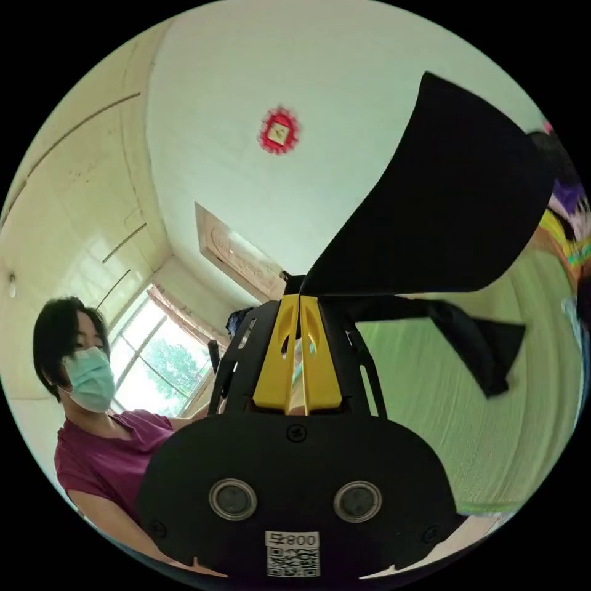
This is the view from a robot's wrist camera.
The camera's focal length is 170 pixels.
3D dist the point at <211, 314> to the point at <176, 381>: 1.19 m
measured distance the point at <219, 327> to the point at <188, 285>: 0.80 m
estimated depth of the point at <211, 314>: 2.34 m
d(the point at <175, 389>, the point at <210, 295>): 1.55 m
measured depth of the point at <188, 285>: 2.29 m
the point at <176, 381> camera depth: 2.06 m
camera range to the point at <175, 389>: 2.02 m
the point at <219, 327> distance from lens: 2.34 m
